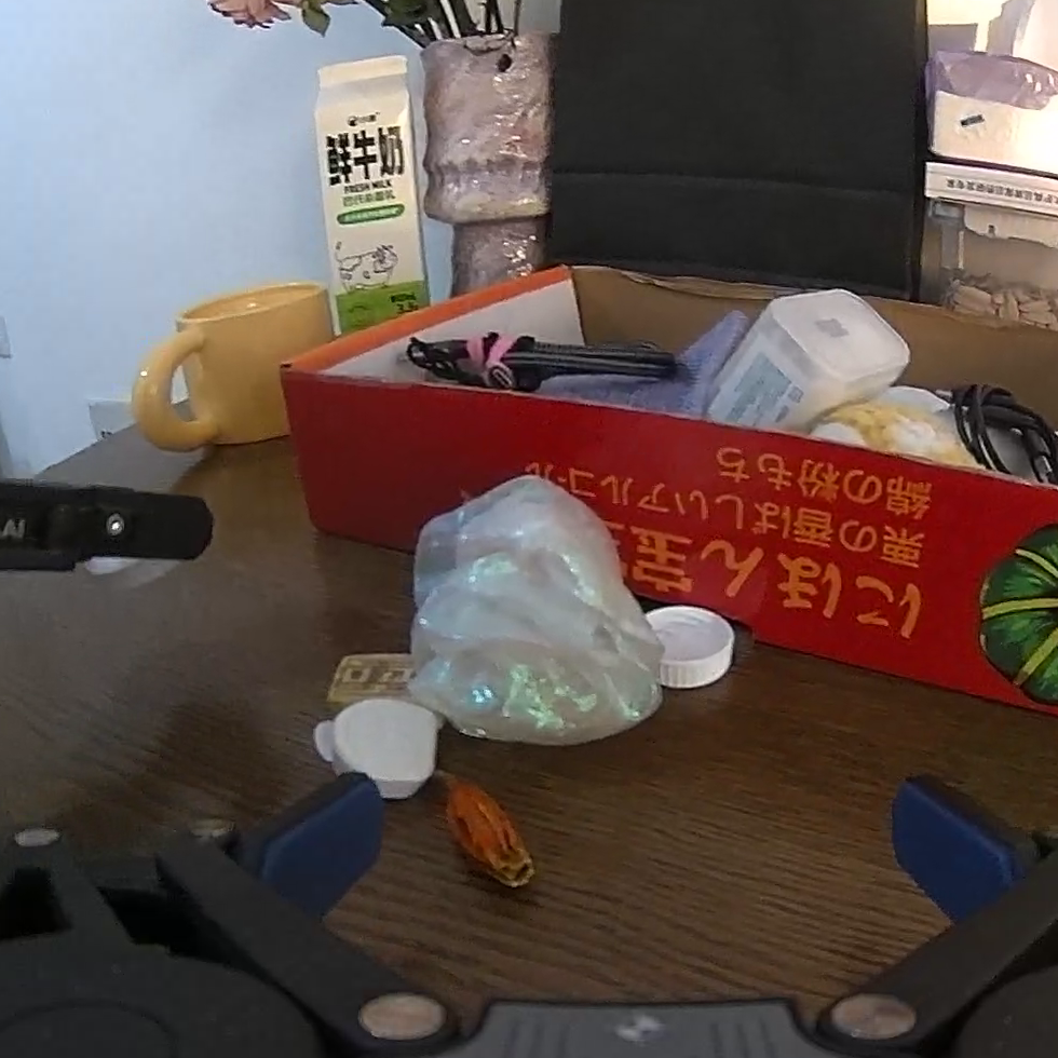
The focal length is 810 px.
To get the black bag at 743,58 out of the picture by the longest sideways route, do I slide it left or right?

Left.

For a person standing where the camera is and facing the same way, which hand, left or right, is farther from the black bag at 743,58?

Left.

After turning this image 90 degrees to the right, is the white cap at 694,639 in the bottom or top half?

Bottom.

